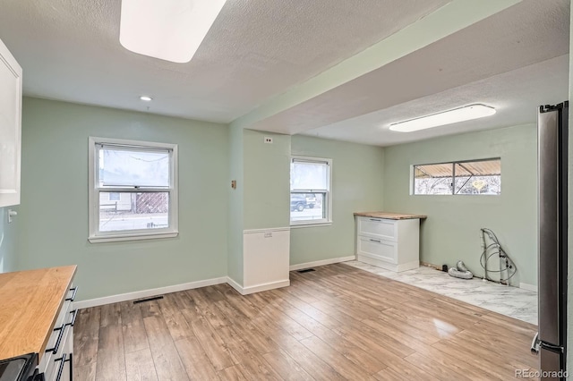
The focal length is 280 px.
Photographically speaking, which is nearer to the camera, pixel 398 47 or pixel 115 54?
pixel 398 47

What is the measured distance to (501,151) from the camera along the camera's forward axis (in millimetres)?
4320

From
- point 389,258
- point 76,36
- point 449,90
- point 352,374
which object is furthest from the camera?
point 389,258

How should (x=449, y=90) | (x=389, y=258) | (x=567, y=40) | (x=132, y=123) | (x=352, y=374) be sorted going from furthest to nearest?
(x=389, y=258) → (x=132, y=123) → (x=449, y=90) → (x=352, y=374) → (x=567, y=40)

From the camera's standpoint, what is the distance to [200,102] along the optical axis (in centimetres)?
316

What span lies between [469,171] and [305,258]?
10.7 feet

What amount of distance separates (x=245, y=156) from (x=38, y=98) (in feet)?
7.68

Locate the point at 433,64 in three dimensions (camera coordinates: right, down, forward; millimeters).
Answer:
(943, -806, 1777)

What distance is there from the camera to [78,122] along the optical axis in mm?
3234

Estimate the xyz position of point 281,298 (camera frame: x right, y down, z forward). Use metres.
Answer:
(-0.06, 1.42, 3.65)

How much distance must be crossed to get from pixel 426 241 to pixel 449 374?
352 centimetres

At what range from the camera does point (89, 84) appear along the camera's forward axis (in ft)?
8.61

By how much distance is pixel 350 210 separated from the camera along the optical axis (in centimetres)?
573

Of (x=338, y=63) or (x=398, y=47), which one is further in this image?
(x=338, y=63)

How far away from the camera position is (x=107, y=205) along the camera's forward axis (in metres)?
3.45

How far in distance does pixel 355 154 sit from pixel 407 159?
3.46 feet

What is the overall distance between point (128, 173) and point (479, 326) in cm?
440

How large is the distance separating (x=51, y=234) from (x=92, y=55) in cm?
221

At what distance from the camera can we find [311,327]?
9.36ft

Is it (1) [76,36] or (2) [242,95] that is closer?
(1) [76,36]

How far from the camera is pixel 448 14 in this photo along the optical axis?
57.6 inches

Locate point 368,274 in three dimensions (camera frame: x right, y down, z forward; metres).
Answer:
(1.40, 1.43, 4.75)

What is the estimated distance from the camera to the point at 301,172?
5.18m
